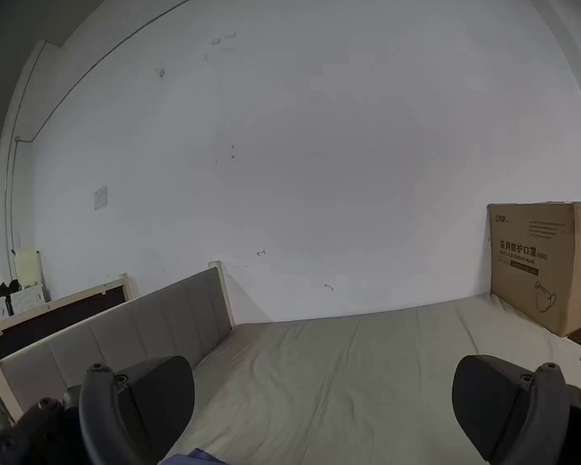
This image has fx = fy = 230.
camera to the spot at column 262, row 211 distance pls
(Unit: m)
=> approx. 1.22m
From the camera, how far is the spot at column 303, row 451, in m?
=> approx. 0.38m
What depth would a depth sensor at the camera report for the spot at column 225, row 317, in m?
=> approx. 1.20m
Find the distance between the spot at column 168, row 255 and the camera. (Unit: m)
=> approx. 1.38m
